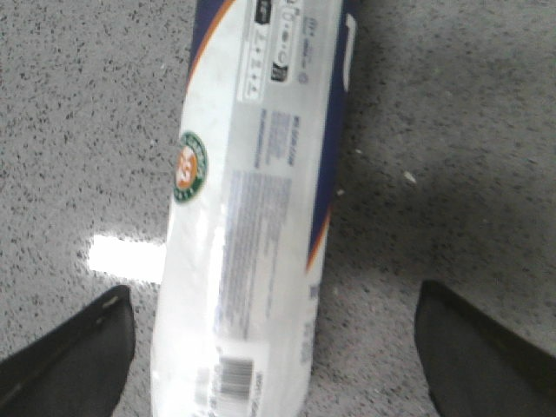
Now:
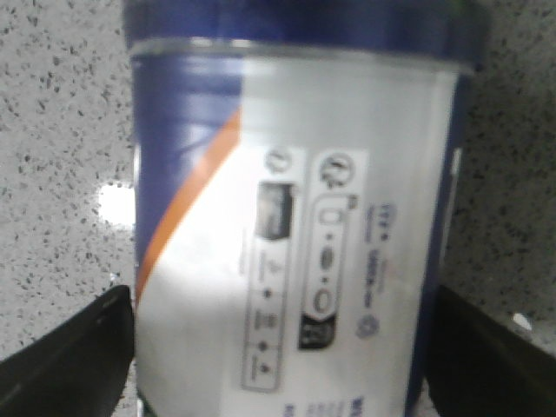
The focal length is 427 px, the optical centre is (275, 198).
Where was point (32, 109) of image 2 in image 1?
[118, 31]
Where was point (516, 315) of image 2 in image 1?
[408, 170]
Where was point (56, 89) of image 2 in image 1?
[135, 21]
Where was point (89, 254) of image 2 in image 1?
[139, 126]
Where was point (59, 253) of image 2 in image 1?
[119, 124]
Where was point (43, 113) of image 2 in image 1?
[124, 34]
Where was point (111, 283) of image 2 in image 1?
[151, 146]
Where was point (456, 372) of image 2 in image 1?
on the gripper
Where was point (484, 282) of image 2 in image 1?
[388, 148]
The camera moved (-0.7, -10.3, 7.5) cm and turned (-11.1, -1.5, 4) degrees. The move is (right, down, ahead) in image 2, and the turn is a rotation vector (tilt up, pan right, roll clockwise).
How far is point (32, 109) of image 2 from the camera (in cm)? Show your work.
In image 1: (118, 31)
Lens distortion: small
With the camera's turn undone = (118, 31) rotated by (11.1, 1.5, -4) degrees = (100, -59)
Shift in y = -59 - 109 = -168 px
Pixels from centre = -59 - 198 = -257 px
Depth = (focal length * move down - pixels from centre * move ahead) / shift = (427 * (-10.3) - (-257) * 7.5) / (-168) = (-4398.1 - (-1927.5)) / (-168) = -2470.6 / (-168) = 14.7 cm
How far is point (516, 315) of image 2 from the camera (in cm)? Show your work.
In image 1: (408, 170)
Lens distortion: small
With the camera's turn undone = (408, 170) rotated by (11.1, 1.5, -4) degrees = (420, 74)
Shift in y = 74 - 315 = -241 px
Pixels from centre = 74 - 198 = -124 px
Depth = (focal length * move down - pixels from centre * move ahead) / shift = (427 * (-10.3) - (-124) * 7.5) / (-241) = (-4398.1 - (-930)) / (-241) = -3468.1 / (-241) = 14.4 cm
